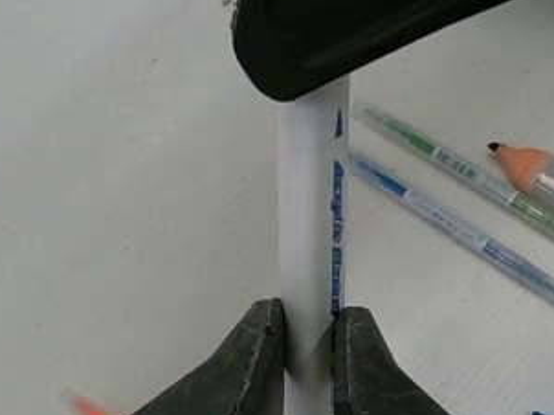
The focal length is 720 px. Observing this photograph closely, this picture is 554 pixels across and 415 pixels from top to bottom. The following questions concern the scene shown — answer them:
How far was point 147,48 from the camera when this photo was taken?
437 mm

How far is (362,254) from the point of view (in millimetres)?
360

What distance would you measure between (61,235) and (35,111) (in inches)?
3.29

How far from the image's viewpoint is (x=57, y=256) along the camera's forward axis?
391 millimetres

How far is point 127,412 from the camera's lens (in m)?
0.35

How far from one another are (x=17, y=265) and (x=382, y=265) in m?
0.19

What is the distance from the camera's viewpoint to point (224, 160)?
39.6 cm

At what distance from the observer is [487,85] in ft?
1.27

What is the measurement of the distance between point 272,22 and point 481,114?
0.972ft

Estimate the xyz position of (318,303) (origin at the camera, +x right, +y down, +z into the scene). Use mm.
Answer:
(8, 18, 135)

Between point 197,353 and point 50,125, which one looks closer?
point 197,353

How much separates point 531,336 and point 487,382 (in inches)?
1.20

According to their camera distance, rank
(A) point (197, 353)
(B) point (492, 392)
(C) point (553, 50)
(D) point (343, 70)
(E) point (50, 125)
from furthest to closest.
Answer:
1. (E) point (50, 125)
2. (C) point (553, 50)
3. (A) point (197, 353)
4. (B) point (492, 392)
5. (D) point (343, 70)

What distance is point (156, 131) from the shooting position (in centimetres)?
41.1

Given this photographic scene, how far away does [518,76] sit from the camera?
1.264 ft

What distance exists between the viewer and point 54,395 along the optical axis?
0.36 m

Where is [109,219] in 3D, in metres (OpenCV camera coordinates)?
(-0.089, 0.007, 0.394)

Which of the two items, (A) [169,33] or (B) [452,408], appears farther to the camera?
(A) [169,33]

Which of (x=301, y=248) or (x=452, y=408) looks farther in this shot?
(x=452, y=408)

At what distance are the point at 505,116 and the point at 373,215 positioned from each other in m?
0.09

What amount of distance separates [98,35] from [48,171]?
0.09 m

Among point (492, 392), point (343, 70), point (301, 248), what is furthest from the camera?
point (492, 392)

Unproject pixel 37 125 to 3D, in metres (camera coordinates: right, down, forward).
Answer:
(-0.136, -0.046, 0.428)
